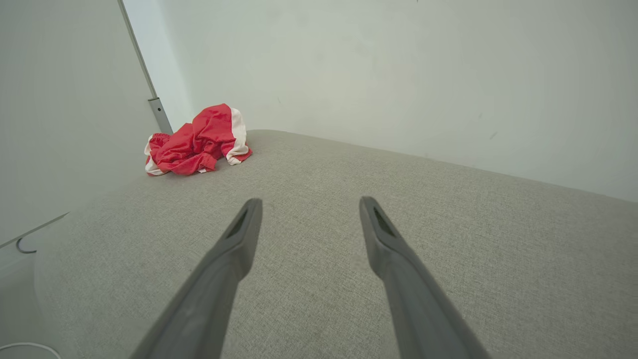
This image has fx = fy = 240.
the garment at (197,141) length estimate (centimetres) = 18.0
